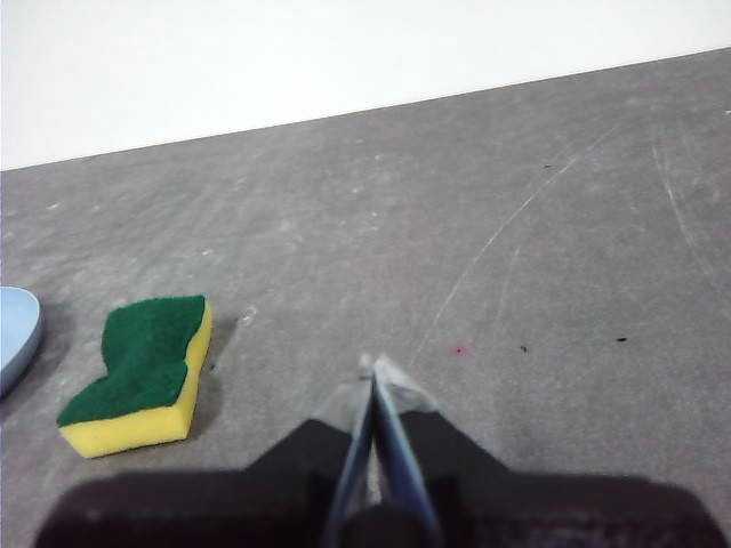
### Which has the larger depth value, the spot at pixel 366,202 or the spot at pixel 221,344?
The spot at pixel 366,202.

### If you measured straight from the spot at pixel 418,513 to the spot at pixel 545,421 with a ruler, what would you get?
About 19.2 cm.

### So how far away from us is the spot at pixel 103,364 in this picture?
About 35.9 cm.

